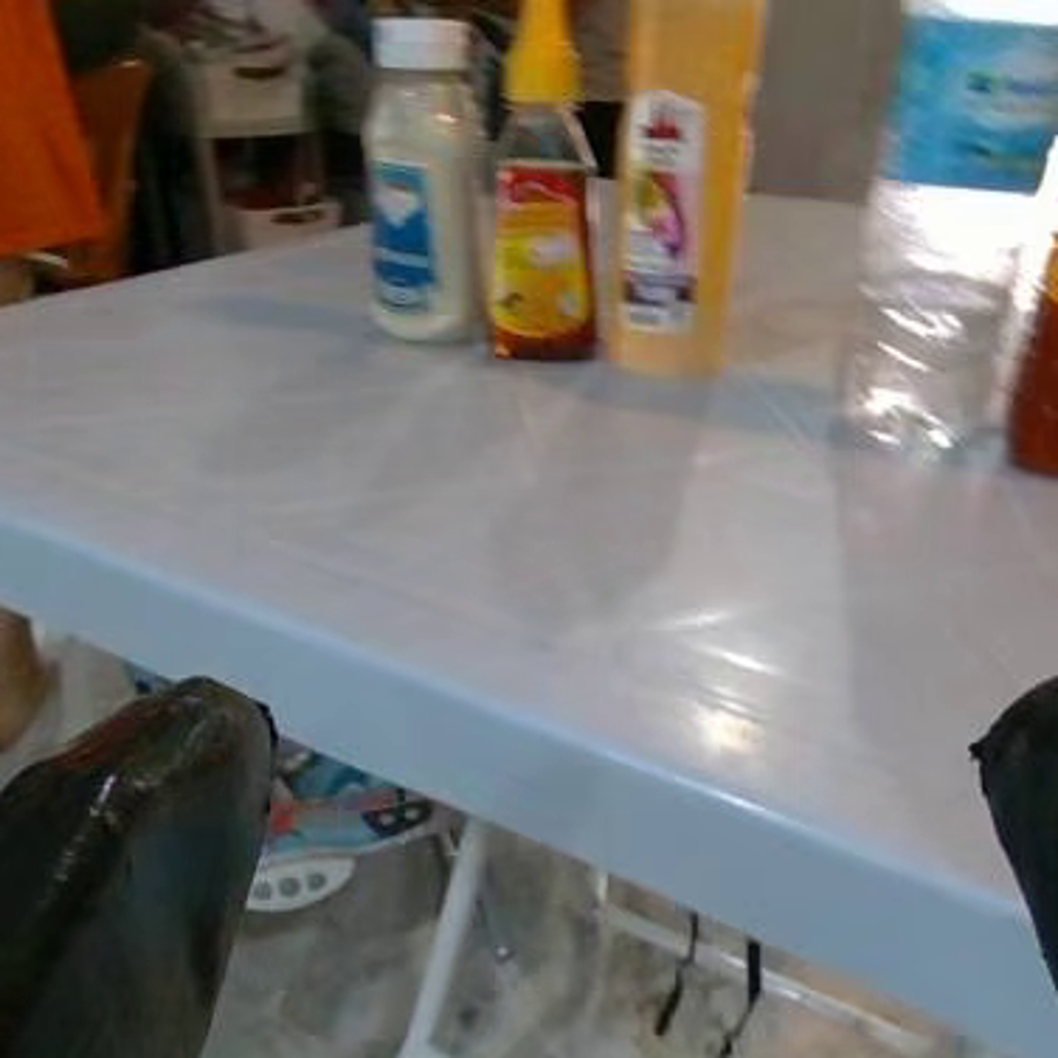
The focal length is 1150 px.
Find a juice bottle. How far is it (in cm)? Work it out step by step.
Position in the image: (693, 49)
Edge pixels: (621, 180), (744, 190)
Span in pixels = √((744 - 621)² + (190 - 180)²) = 123 px
True span ≈ 5.1 cm
Distance from the camera = focal length × true span / span in pixels = 1150 × 5.1 / 123 = 47.7 cm
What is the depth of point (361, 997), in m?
1.107
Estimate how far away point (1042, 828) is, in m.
0.094
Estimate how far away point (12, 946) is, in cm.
6.1
